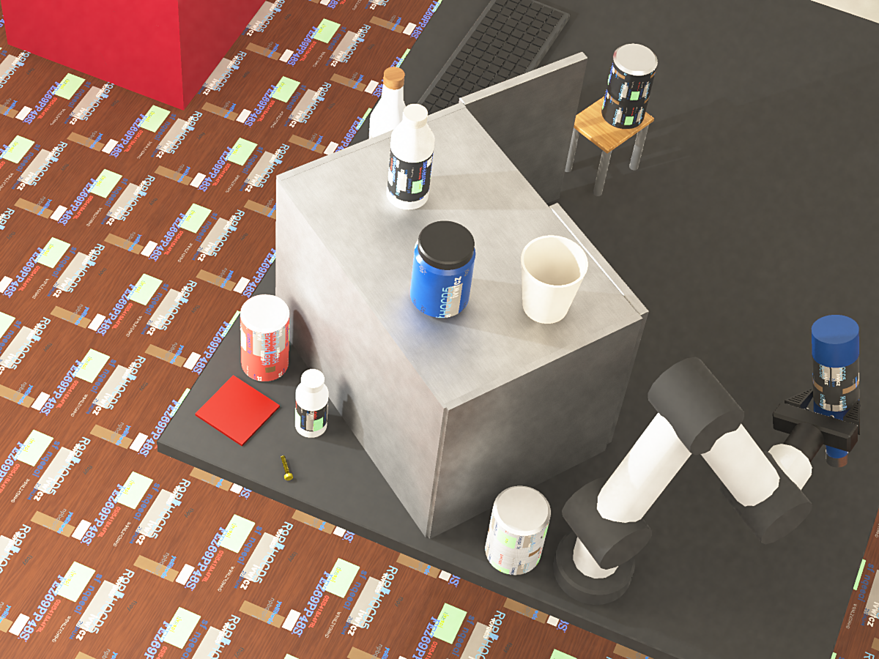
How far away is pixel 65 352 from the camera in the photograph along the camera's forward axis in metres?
3.300

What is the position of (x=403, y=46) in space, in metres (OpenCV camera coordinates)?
(-0.079, -0.633, 3.874)

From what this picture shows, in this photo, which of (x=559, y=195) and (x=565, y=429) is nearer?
(x=565, y=429)

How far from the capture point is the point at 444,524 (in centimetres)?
229.0

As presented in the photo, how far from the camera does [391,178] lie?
87.15 inches

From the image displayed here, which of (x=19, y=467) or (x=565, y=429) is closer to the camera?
(x=565, y=429)

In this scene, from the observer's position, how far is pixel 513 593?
7.453 feet

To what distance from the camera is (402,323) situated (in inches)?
83.87

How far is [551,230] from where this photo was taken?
2.240m

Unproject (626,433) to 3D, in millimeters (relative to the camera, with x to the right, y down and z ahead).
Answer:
(262, 145, 2426)

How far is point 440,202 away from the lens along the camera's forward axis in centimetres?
225.4

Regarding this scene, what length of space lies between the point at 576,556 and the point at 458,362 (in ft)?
1.076

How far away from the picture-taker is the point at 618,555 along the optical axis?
2171 millimetres

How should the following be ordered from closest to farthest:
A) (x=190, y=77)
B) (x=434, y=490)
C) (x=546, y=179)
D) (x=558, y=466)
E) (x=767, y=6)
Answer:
(x=434, y=490)
(x=558, y=466)
(x=546, y=179)
(x=767, y=6)
(x=190, y=77)

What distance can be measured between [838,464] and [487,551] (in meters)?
0.500

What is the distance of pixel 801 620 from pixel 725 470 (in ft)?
0.974

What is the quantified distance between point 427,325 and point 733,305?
0.638 m
